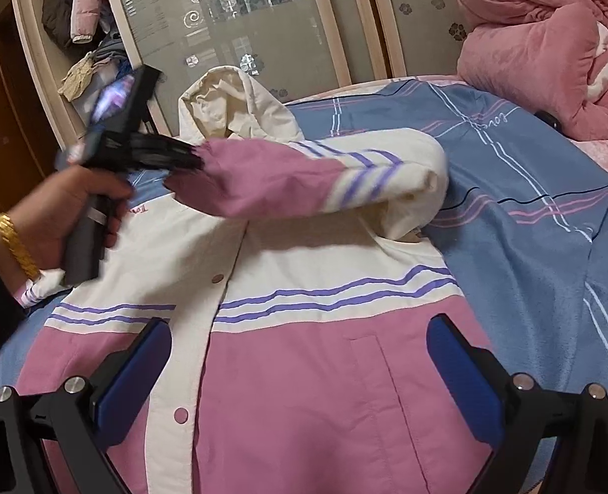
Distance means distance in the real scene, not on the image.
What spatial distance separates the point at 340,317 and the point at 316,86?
1.057m

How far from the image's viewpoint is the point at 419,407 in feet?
0.598

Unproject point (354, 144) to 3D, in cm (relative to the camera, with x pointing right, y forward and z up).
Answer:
(5.4, 31.3, 10.9)

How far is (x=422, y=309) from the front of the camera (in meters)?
0.232

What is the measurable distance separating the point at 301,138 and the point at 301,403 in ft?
1.442

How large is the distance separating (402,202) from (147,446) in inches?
13.10

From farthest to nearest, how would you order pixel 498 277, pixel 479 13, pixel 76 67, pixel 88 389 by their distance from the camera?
pixel 76 67 → pixel 479 13 → pixel 498 277 → pixel 88 389

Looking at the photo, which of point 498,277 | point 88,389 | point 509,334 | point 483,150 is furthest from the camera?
point 483,150

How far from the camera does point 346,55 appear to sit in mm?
1008

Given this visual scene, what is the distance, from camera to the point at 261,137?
0.504 metres

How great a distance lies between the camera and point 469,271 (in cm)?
27.3

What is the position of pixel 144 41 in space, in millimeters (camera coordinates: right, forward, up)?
(-643, 906, 816)

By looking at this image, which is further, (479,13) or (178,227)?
(479,13)

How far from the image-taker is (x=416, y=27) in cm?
89.4

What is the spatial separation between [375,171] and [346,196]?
36mm

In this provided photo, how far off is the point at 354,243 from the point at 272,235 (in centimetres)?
11.3

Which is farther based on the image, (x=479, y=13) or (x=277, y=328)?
(x=479, y=13)

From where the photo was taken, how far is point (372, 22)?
91.5cm

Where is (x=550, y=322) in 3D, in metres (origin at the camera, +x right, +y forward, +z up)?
(0.203, 0.188, -0.066)

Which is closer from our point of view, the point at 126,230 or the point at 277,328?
the point at 277,328

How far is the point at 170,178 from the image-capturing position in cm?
32.0

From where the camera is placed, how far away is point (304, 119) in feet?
2.619

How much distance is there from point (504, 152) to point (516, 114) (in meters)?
0.162
